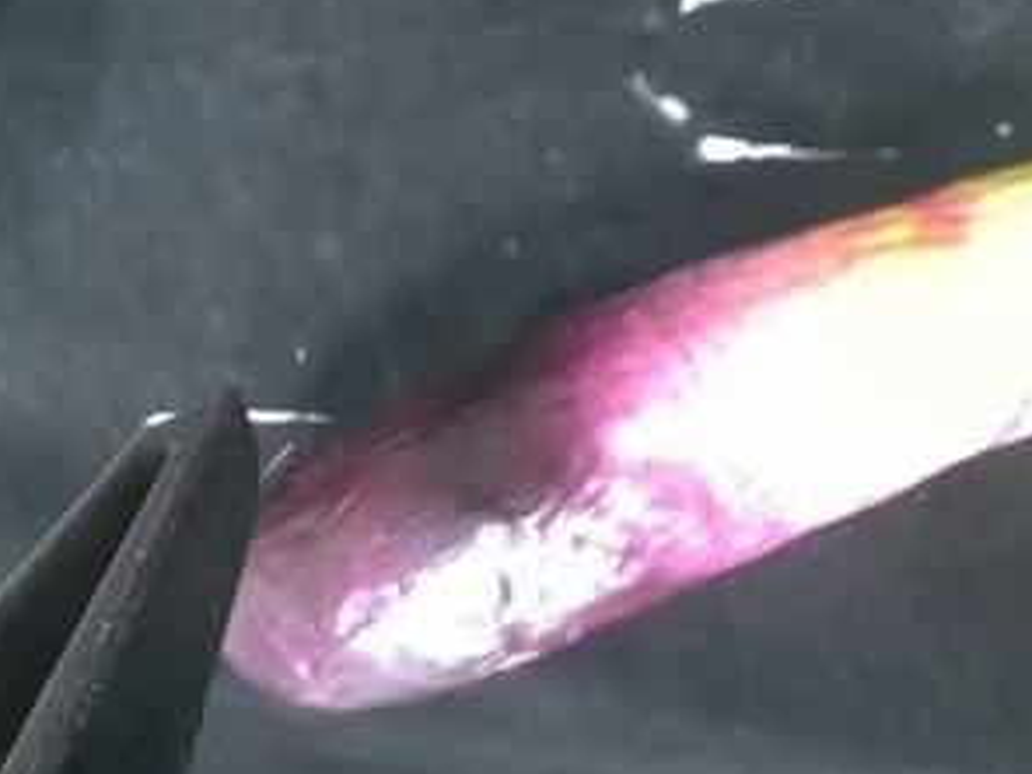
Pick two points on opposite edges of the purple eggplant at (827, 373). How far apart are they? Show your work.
Actual span ≈ 3.1 cm
Opposite edges: (770, 244), (882, 497)
Span in pixels = sqrt((882 - 770)^2 + (497 - 244)^2) = 277 px
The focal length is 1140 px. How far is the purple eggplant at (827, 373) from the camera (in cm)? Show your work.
Depth = focal length * actual span / span in pixels = 1140 * 3.1 / 277 = 12.8 cm
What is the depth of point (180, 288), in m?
0.179
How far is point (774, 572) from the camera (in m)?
0.186
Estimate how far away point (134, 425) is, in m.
0.205
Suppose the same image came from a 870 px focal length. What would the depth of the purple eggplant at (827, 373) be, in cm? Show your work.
Depth = focal length * actual span / span in pixels = 870 * 3.1 / 277 = 9.7 cm
